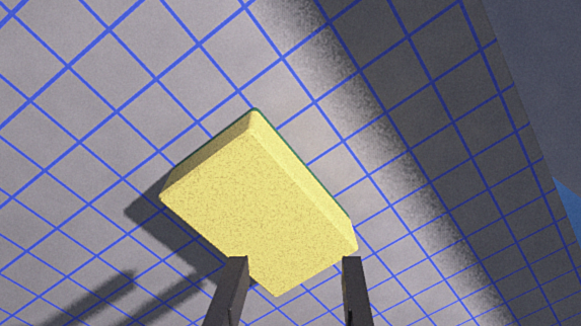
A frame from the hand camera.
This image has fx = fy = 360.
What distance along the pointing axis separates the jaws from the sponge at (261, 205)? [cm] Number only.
5.0
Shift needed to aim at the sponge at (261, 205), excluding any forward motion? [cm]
left 2.3; up 0.8
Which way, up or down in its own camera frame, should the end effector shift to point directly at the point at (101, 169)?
up
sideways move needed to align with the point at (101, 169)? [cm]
left 12.9
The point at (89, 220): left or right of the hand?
left
